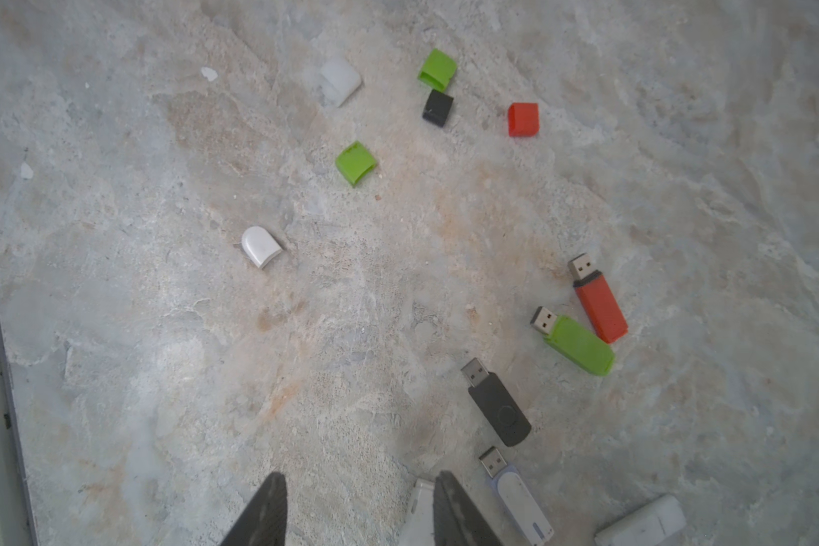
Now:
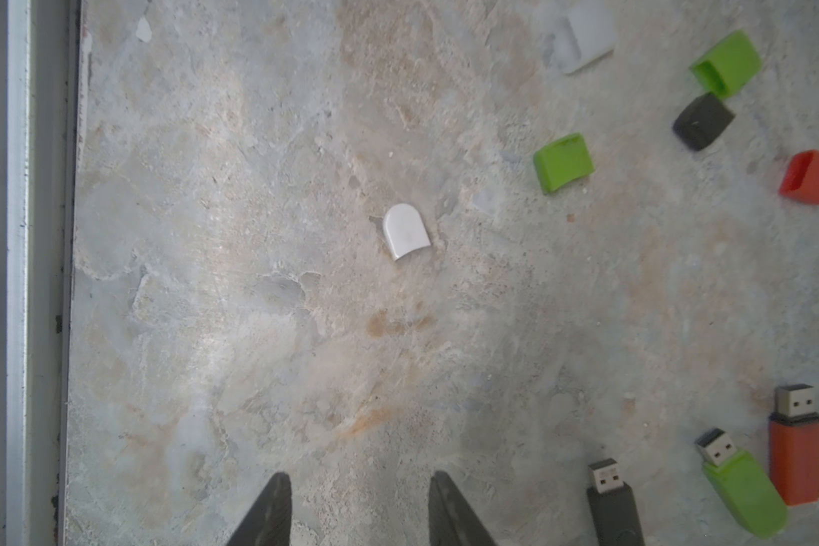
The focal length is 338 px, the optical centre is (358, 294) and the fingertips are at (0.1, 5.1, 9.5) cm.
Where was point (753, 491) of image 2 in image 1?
[579, 342]
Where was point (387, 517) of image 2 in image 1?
[323, 473]
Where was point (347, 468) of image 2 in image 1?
[277, 444]
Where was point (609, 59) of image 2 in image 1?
[363, 89]
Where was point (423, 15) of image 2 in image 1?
[228, 100]
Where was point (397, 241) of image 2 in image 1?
[257, 255]
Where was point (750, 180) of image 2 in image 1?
[487, 133]
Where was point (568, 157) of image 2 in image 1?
[355, 158]
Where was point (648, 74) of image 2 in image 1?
[393, 90]
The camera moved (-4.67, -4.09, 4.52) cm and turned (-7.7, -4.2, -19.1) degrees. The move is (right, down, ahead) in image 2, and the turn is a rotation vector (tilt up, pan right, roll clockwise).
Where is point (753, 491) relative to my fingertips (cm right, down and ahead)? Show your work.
Match in image 1: (579, 342)
Lens distortion: small
Without the rotation = (579, 342) rotated by (7.7, 4.2, 19.1) degrees = (588, 374)
Shift in x = 588 - 753 = -165 px
Pixels from centre = 588 - 358 = 230 px
Depth = (focal length * move right - pixels from centre * move ahead) / shift = (338 * (-4.67) - 230 * 4.52) / (-165) = (-1578.46 - 1039.6) / (-165) = -2618.06 / (-165) = 15.9 cm
Right of the camera ≈ 18.7 cm
Down from the camera ≈ 8.6 cm
Offset = (right, down, depth) - fingertips = (18.7, 8.6, 15.9) - (0.1, 5.1, 9.5) = (18.6, 3.5, 6.4) cm
Is that point where the fingertips would close? no
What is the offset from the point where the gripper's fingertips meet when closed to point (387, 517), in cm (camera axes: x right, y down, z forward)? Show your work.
Match in image 1: (323, 473)
Lens distortion: small
Without the rotation = (323, 473) rotated by (7.7, 4.2, 19.1) degrees = (303, 402)
Shift in y = 402 - 517 = -115 px
Pixels from centre = 402 - 294 = 108 px
Depth = (focal length * move down - pixels from centre * move ahead) / shift = (338 * (-4.09) - 108 * 4.52) / (-115) = (-1382.42 - 488.16) / (-115) = -1870.58 / (-115) = 16.3 cm
Right of the camera ≈ 1.4 cm
Down from the camera ≈ 10.0 cm
Offset = (right, down, depth) - fingertips = (1.4, 10.0, 16.3) - (0.1, 5.1, 9.5) = (1.3, 4.9, 6.8) cm
Is that point where the fingertips would close? no
